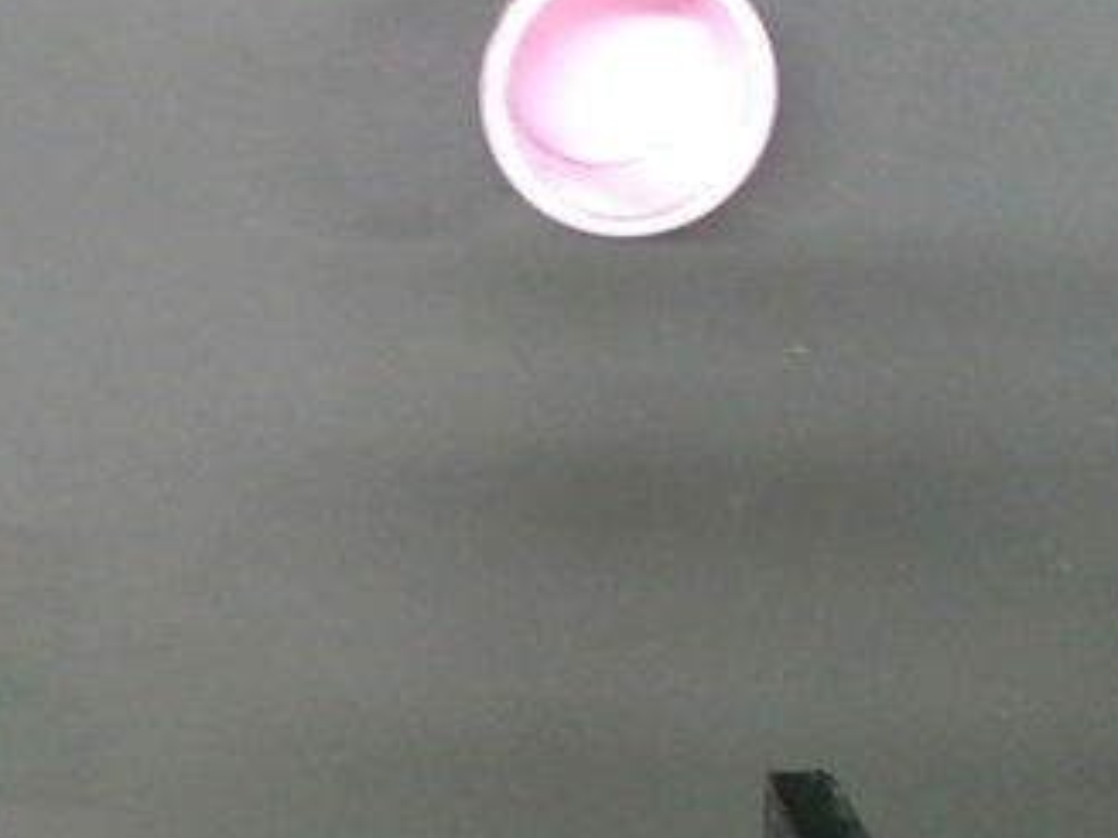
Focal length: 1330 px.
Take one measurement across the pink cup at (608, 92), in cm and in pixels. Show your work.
Actual span ≈ 9.3 cm
Edges: (480, 92), (777, 92)
Span in the image = 777 − 480 = 297 px
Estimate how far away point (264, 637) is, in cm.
58.3
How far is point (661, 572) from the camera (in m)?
0.572
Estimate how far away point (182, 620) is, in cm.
58.1
